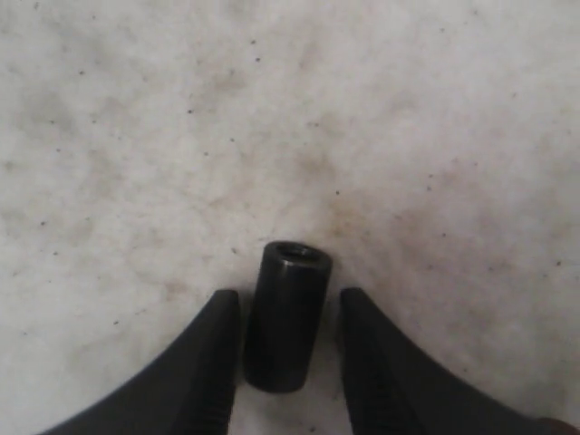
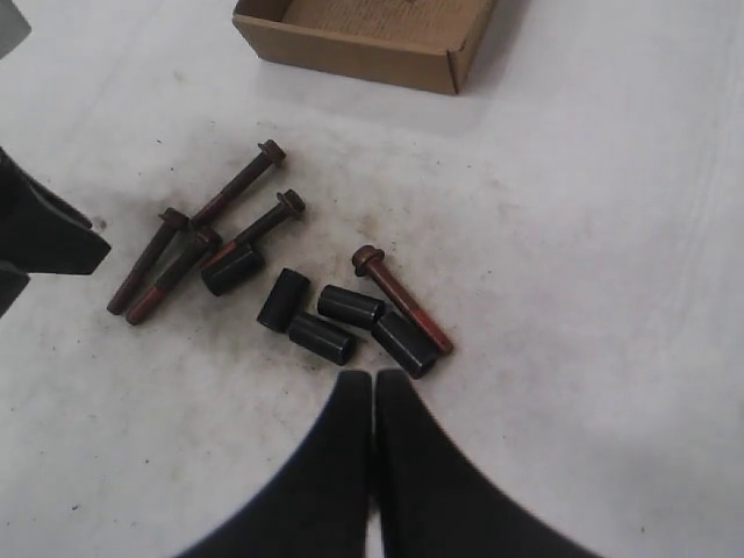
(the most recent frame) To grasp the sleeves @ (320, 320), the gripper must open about 17mm.
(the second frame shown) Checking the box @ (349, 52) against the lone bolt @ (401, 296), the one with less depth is the lone bolt.
